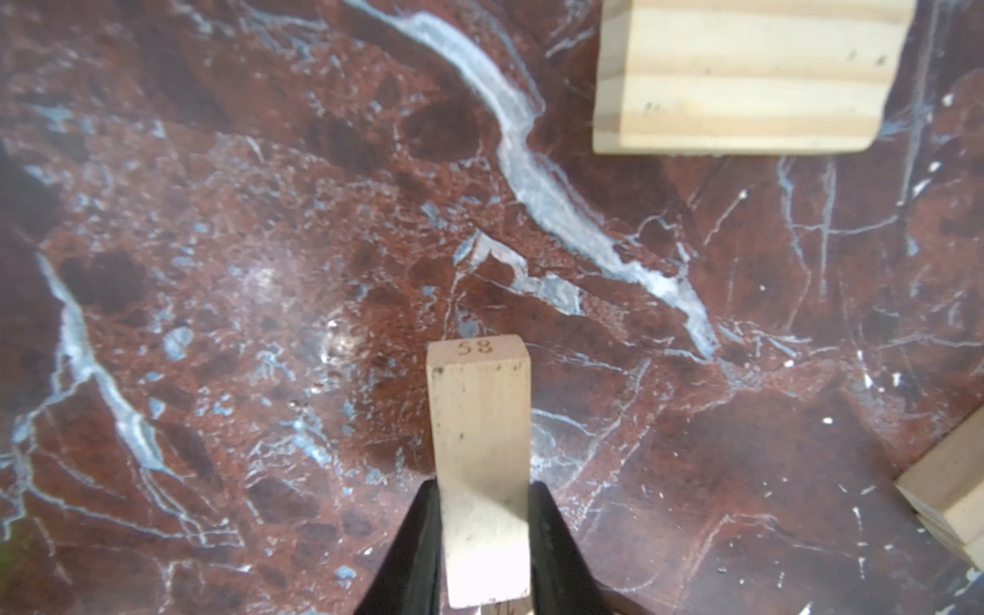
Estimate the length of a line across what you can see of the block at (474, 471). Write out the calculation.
Physical size ≈ 2.3 cm
Edge pixels: (436, 475), (529, 467)
Apparent size = √((529 − 436)² + (475 − 467)²) = 93 px
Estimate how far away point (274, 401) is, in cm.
9.2
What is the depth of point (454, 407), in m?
0.08
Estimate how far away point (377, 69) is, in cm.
7.4
